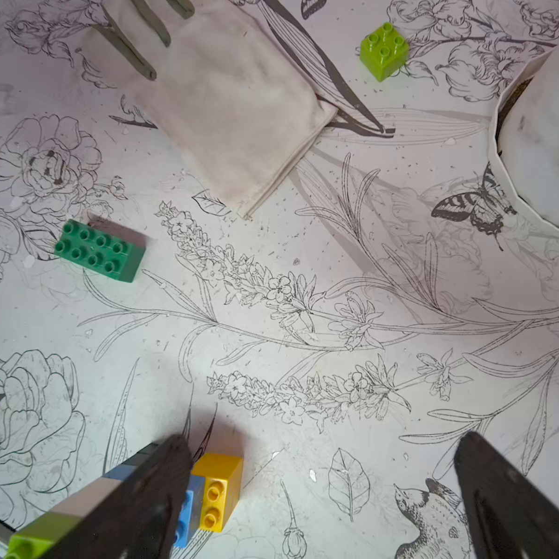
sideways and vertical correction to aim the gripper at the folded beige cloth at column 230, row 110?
Left 8.9cm, then up 8.4cm.
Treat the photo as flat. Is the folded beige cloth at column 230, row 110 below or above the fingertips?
Above.
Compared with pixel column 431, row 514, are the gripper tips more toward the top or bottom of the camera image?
Top.
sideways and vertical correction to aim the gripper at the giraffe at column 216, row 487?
Left 7.4cm, then down 13.2cm.
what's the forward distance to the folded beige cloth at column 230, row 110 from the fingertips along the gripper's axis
26.4cm.
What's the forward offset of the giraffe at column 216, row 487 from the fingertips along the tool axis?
6.9cm.
